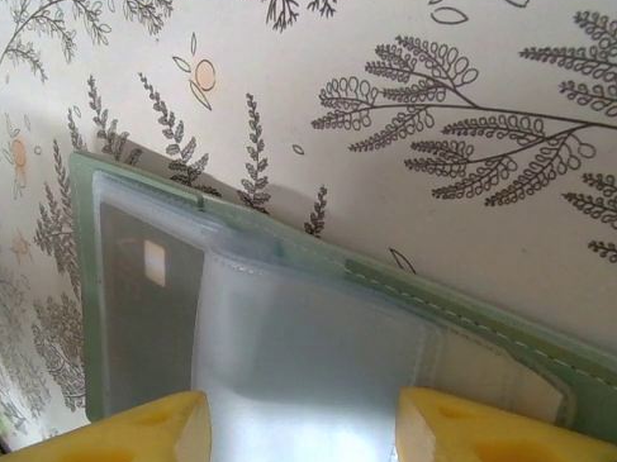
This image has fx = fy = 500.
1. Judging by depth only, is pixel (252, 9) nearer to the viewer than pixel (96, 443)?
nope
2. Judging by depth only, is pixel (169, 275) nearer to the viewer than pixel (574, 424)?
nope
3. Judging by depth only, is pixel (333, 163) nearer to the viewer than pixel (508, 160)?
nope
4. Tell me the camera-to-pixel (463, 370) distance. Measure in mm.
85 mm
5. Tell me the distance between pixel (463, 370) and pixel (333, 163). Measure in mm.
45 mm
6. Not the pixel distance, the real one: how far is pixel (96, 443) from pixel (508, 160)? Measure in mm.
75 mm
